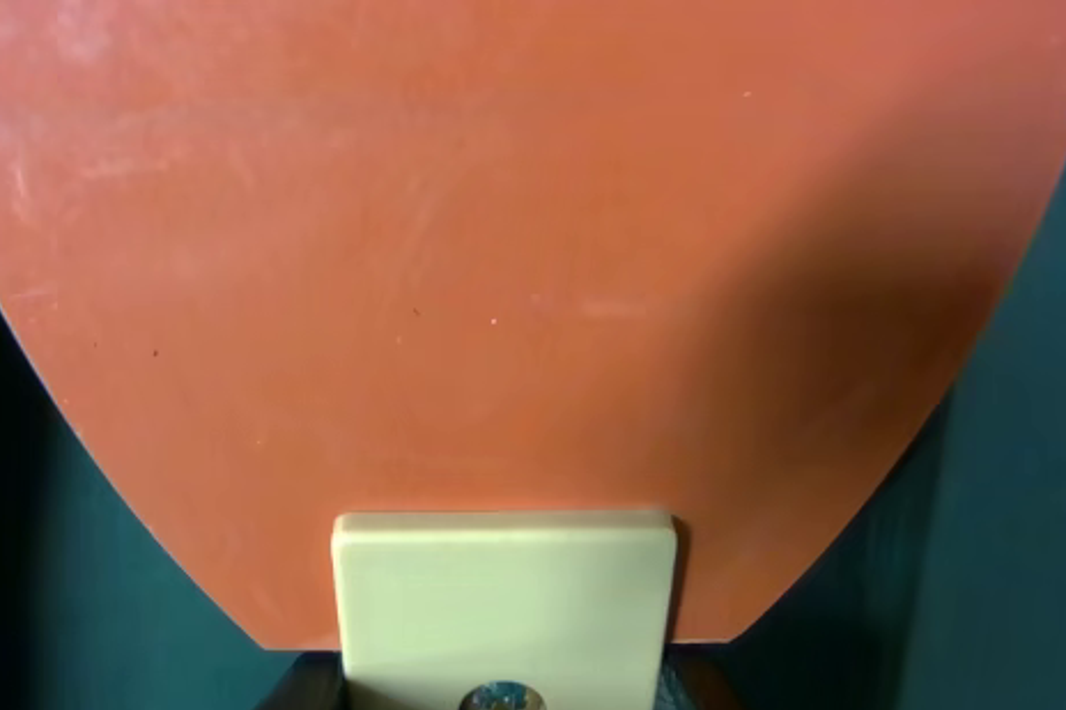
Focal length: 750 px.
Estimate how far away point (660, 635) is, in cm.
7.6
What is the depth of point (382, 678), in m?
0.08
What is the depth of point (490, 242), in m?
0.06
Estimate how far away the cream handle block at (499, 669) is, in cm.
7.7
